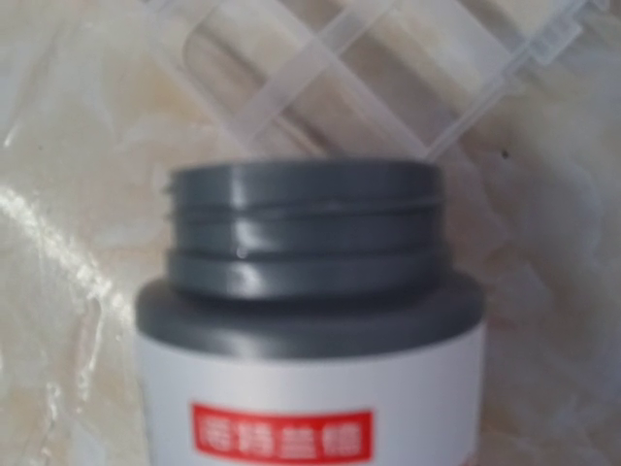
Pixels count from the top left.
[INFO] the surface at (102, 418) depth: 0.126 m
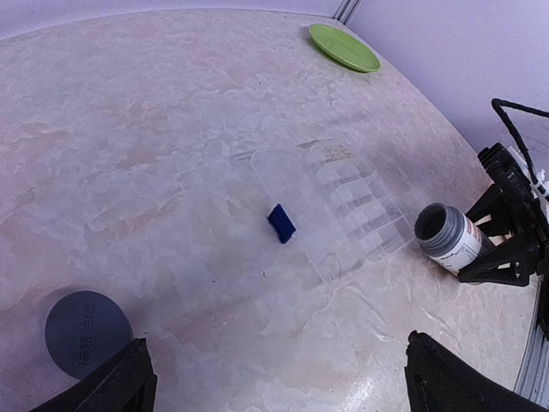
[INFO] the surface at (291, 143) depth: 0.303 m
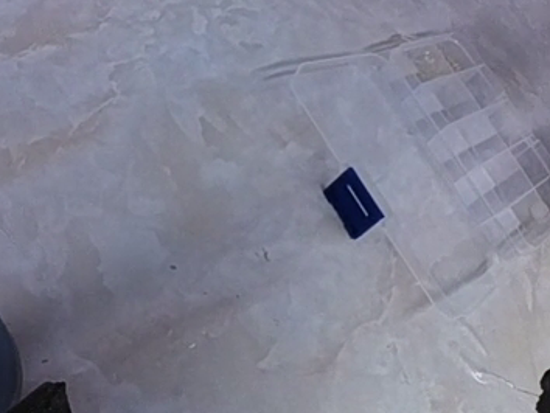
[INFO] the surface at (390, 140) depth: 0.266 m
